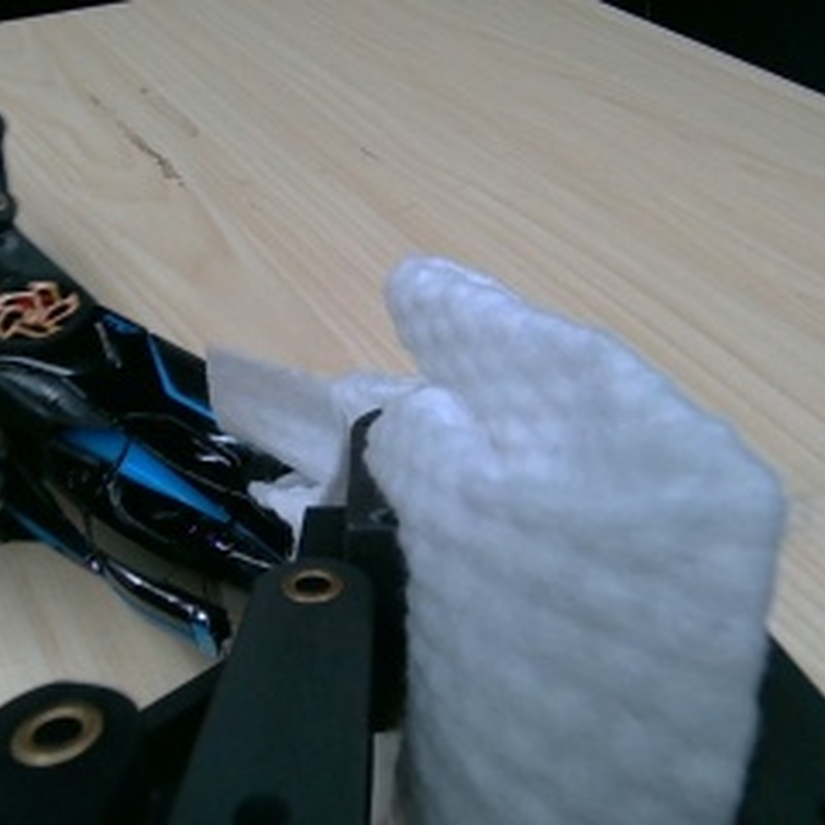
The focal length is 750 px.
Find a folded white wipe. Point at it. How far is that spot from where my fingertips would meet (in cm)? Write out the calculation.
Where the fingertips would meet: pixel (432, 455), depth ≈ 11.2 cm
Folded white wipe: pixel (575, 517), depth ≈ 6.5 cm
Forward = object depth − fingertip depth = 6.5 − 11.2 = -4.7 cm
Right of the fingertips ≈ 0.9 cm
Down from the fingertips ≈ 0.3 cm
Distance = √(forward² + right² + down²) = √((-4.7)² + 0.9² + 0.3²) = 4.8 cm
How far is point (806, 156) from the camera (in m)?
0.349
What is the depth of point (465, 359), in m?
0.085
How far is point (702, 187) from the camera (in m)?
0.324
